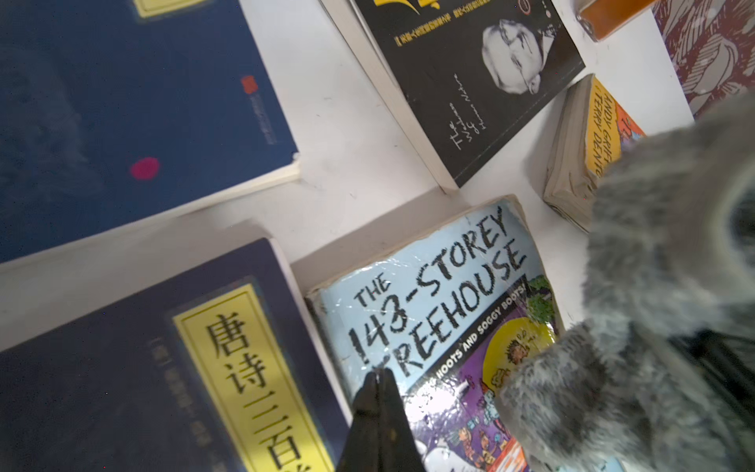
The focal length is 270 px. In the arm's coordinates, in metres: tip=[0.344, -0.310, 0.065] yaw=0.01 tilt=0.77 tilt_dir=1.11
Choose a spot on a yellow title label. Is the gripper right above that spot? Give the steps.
Yellow title label: at (226, 333)
Spot straight below the gripper: (351, 361)
Gap right in the image ≈ -0.052 m
Gap up in the image ≈ 0.016 m
Image right, in the arm's axes = (cos(yaw), sin(yaw)) = (cos(0.01), sin(0.01)) = (1.000, 0.010)
Image up, in the arm's axes = (-sin(yaw), cos(yaw)) = (-0.010, 1.000)
Move = gap right * image right + gap up * image up = -0.052 * (1.000, 0.010) + 0.016 * (-0.010, 1.000) = (-0.052, 0.015) m
Goal = tip + move = (0.344, -0.310) + (-0.052, 0.015) = (0.292, -0.295) m
Distance to move = sqrt((-0.052)^2 + 0.015^2) = 0.054 m
Lined up (within 0.02 m)? 0.054 >= 0.02, so no
